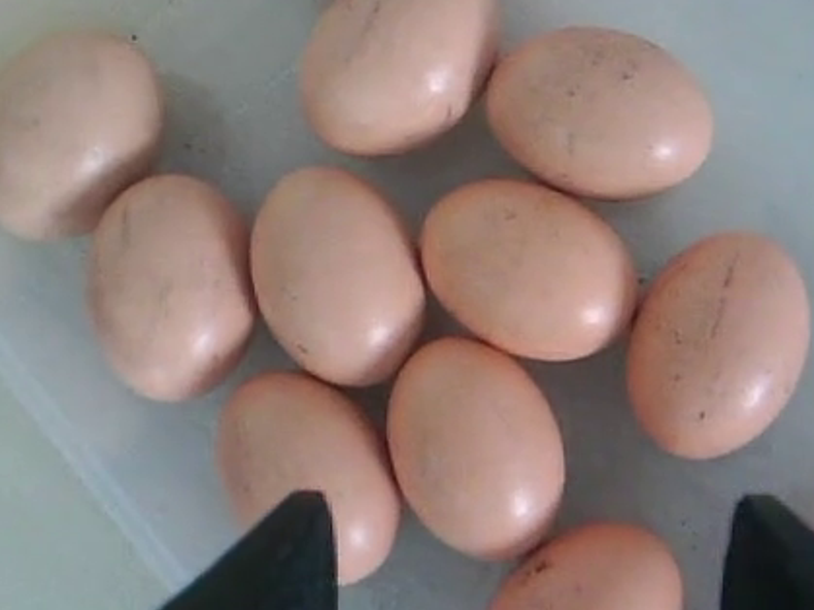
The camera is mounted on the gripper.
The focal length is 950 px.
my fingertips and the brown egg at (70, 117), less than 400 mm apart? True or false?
True
